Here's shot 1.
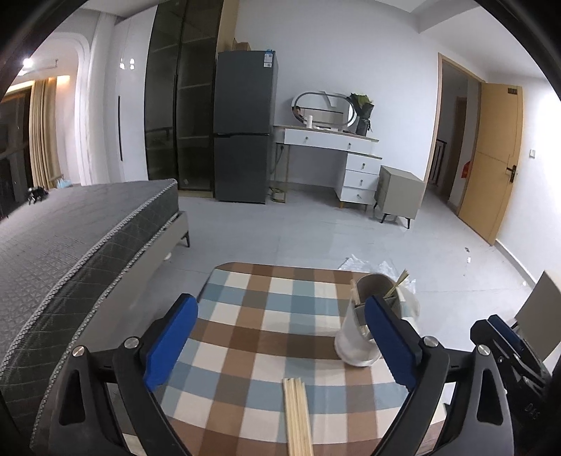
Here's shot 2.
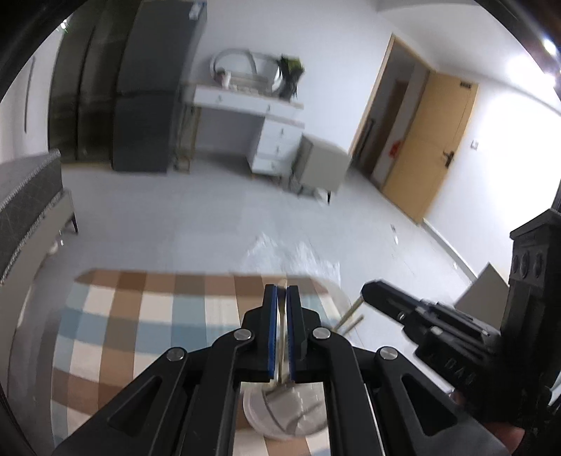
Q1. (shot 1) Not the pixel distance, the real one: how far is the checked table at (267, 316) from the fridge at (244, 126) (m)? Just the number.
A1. 1.57

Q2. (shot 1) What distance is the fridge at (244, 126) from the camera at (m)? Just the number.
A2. 1.59

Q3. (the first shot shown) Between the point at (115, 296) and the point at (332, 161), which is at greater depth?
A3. point at (332, 161)

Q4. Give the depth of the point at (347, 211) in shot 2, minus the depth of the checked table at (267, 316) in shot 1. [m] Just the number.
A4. 1.38

